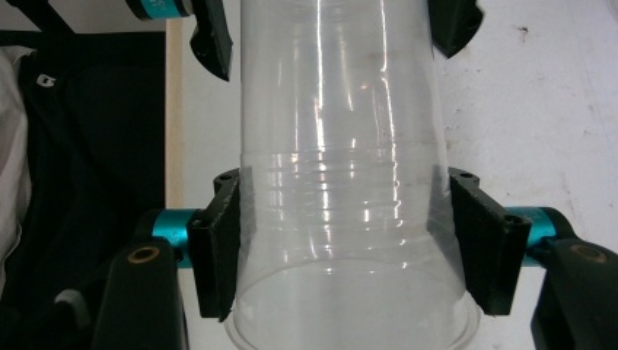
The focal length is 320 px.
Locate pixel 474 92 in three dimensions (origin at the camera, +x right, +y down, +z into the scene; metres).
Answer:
(0.120, -0.059, 0.228)

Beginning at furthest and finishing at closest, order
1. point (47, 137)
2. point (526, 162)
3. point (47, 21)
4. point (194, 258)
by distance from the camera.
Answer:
point (47, 21) → point (47, 137) → point (526, 162) → point (194, 258)

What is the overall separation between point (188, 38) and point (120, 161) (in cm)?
18.2

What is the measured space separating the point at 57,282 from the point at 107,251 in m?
0.048

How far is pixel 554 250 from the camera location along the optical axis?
6.4 centimetres

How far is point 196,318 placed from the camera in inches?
7.93

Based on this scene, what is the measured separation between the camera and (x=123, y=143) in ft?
1.136

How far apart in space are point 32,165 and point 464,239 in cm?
39.7

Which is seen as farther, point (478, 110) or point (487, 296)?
point (478, 110)

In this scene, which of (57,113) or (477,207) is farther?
(57,113)

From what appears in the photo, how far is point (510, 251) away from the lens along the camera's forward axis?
0.234 ft

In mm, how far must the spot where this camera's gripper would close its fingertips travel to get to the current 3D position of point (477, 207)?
47

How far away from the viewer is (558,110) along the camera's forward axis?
226mm

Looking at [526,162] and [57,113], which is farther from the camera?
[57,113]

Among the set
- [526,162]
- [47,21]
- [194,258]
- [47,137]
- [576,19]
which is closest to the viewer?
[194,258]

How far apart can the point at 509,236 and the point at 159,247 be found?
0.076 metres

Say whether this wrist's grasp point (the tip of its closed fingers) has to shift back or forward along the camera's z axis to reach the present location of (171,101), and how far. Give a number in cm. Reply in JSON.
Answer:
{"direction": "forward", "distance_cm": 11.3}

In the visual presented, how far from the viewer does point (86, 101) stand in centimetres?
34.9

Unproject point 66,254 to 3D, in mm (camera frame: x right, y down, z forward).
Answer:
(-242, 80, 313)

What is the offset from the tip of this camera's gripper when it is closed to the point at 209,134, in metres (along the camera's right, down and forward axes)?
(-0.078, -0.034, 0.108)

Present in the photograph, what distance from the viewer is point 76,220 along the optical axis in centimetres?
32.3

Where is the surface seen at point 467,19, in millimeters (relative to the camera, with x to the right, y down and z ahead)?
(41, -40, 82)

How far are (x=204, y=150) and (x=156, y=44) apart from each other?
26.4cm

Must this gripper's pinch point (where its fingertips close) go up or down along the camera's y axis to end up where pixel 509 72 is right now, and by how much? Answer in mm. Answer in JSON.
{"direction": "up", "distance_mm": 82}

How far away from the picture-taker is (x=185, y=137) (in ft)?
0.722

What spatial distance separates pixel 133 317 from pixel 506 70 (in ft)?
0.887

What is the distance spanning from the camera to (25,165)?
311 mm
